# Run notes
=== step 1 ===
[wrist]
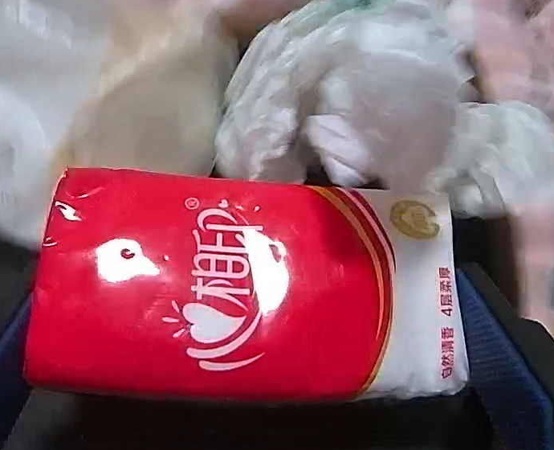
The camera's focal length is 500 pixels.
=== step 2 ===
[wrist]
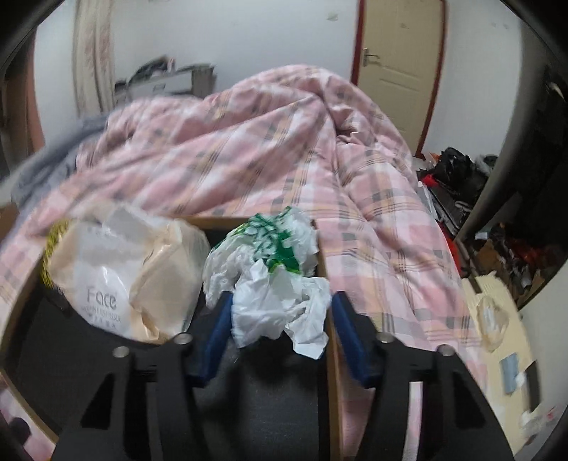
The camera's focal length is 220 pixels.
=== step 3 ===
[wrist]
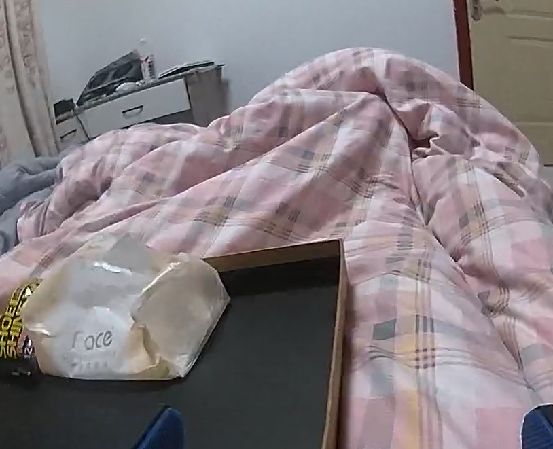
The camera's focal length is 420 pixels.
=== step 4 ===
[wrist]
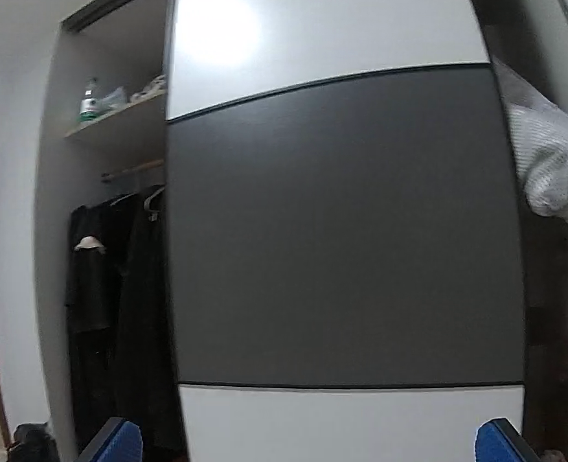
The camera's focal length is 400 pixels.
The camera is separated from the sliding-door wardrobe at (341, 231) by 66.1 cm.
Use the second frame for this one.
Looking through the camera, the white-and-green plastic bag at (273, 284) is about 10.4 cm away.
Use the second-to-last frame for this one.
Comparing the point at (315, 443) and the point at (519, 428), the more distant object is the point at (315, 443).
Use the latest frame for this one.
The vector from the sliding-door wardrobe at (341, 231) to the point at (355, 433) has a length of 34.9 cm.
